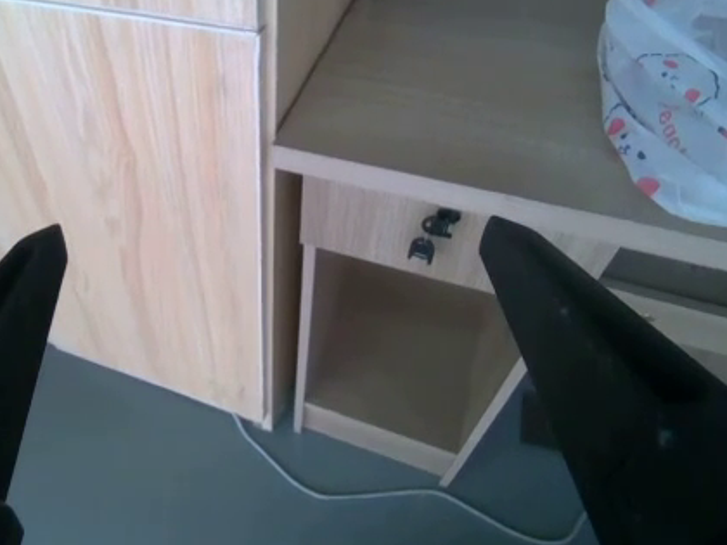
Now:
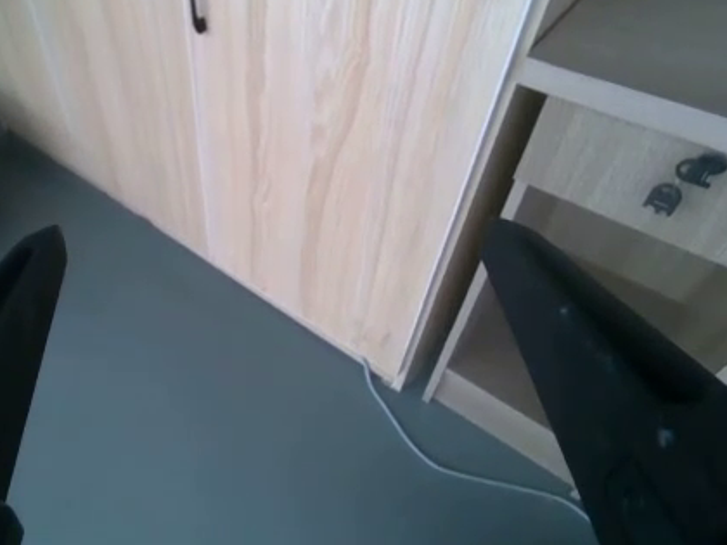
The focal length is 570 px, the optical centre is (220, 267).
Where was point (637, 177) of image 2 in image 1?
[397, 234]
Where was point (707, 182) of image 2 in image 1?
[448, 233]
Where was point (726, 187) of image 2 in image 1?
[464, 234]
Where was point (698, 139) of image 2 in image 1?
[430, 199]
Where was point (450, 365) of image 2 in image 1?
[307, 400]
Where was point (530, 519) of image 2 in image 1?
[410, 520]
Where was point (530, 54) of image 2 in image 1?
[275, 142]
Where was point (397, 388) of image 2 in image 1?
[268, 428]
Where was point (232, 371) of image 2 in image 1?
[105, 456]
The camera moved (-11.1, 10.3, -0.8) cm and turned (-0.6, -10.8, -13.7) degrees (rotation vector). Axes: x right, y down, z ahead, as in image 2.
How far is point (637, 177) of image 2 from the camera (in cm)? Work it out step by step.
In image 1: (397, 234)
Lens distortion: small
With the camera's turn undone = (397, 234) rotated by (0.6, 10.8, 13.7) degrees = (527, 285)
Parallax in x = 527 - 637 = -110 px
Pixels from centre = 527 - 220 = 307 px
Depth = (focal length * move right - pixels from centre * move ahead) / parallax = (570 * (-11.1) - 307 * (-0.8)) / (-110) = (-6327 - (-245.6)) / (-110) = -6081.4 / (-110) = 55.3 cm
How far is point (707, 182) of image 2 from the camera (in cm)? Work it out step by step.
In image 1: (448, 233)
Lens distortion: small
With the camera's turn undone = (448, 233) rotated by (0.6, 10.8, 13.7) degrees = (586, 298)
Parallax in x = 586 - 707 = -121 px
Pixels from centre = 586 - 220 = 366 px
Depth = (focal length * move right - pixels from centre * move ahead) / parallax = (570 * (-11.1) - 366 * (-0.8)) / (-121) = (-6327 - (-292.8)) / (-121) = -6034.2 / (-121) = 49.9 cm
